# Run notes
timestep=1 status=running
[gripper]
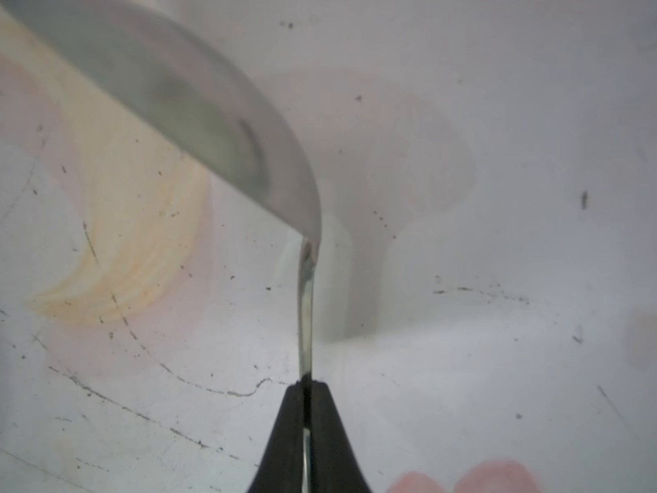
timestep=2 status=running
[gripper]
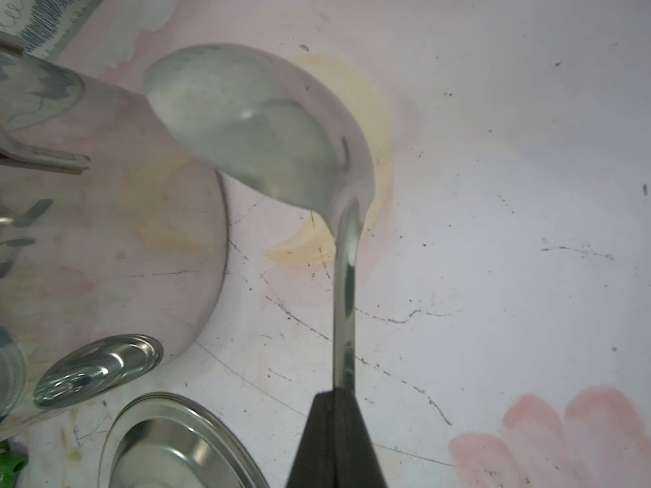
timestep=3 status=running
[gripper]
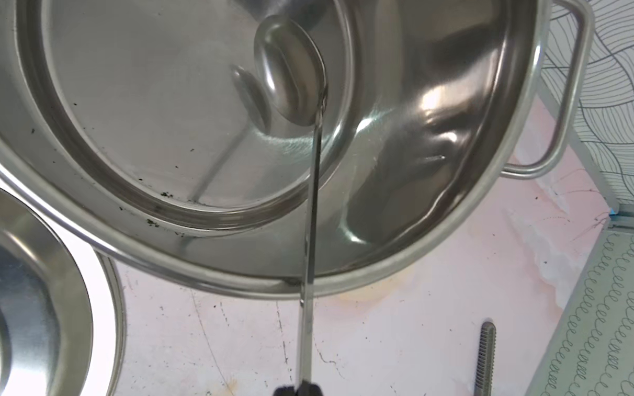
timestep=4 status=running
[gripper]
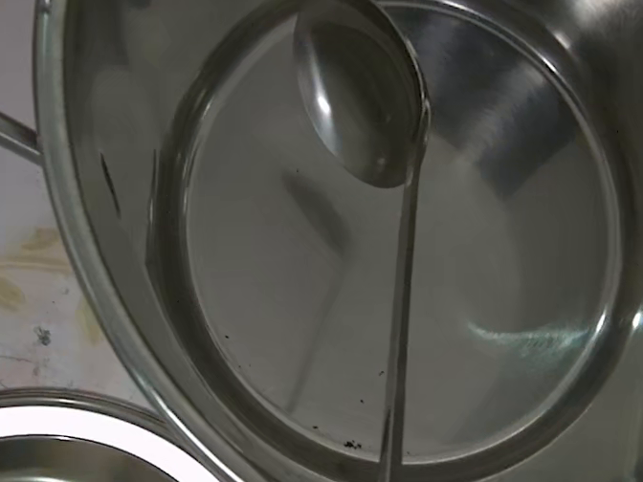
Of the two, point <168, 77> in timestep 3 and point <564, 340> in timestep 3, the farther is point <564, 340> in timestep 3.
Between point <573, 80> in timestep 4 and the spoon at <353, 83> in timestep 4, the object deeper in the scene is point <573, 80> in timestep 4.
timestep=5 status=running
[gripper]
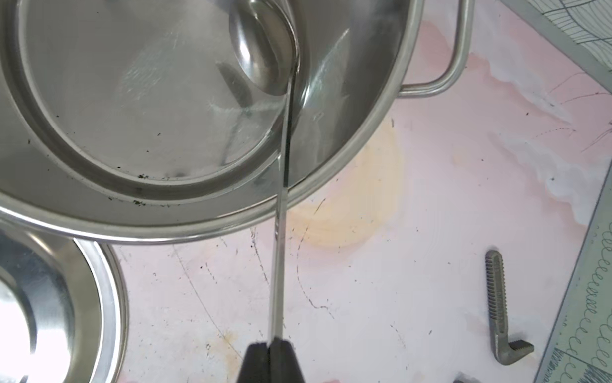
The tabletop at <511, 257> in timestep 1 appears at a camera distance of 10.1 centimeters.
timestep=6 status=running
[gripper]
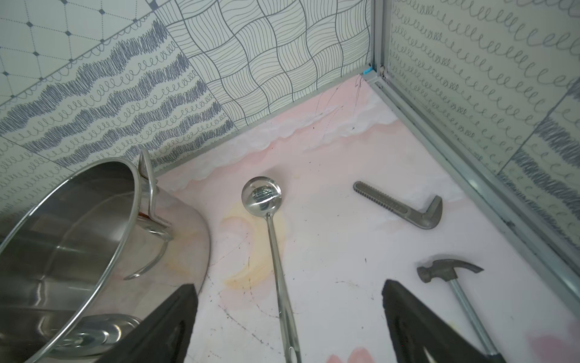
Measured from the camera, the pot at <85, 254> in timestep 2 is 17.6 centimeters away.
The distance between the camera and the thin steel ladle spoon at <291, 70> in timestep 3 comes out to 23.6 centimeters.
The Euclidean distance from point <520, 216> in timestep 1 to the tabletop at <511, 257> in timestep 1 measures 1.3 centimeters.
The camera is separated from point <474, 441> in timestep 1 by 11.8 centimeters.
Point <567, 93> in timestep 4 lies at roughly 36.0 centimeters from the camera.
